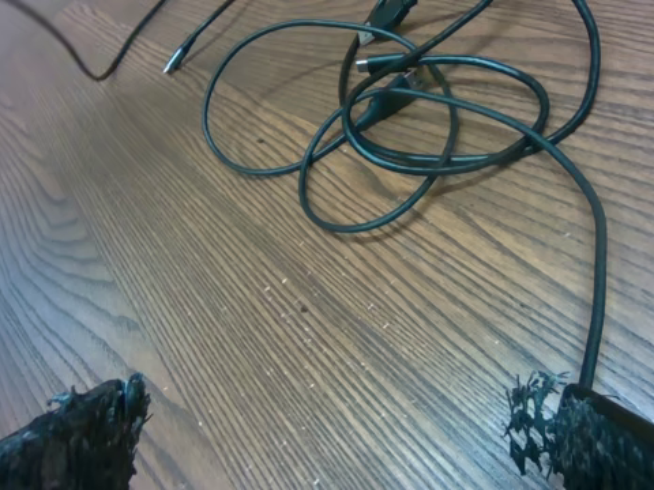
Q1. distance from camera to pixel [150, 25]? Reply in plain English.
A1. It's roughly 51 cm from the lens.

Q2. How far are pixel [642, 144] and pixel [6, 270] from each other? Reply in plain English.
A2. Around 44 cm.

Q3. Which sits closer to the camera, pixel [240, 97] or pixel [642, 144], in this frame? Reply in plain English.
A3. Looks like pixel [642, 144].

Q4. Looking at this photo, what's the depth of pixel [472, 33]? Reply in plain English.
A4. Approximately 27 cm.

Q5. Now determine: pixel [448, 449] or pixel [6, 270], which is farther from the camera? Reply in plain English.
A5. Pixel [6, 270] is the more distant one.

